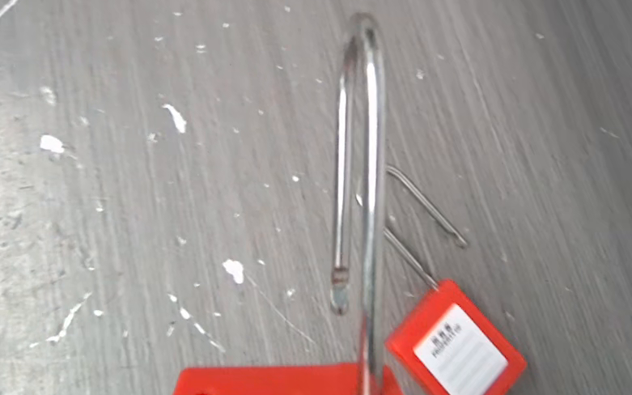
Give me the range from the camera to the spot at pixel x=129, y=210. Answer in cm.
roughly 25.7 cm

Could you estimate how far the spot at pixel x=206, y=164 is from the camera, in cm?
roughly 26.4 cm

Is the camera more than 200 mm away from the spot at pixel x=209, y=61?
yes

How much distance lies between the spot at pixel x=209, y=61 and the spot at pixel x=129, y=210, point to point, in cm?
roughly 8.0 cm

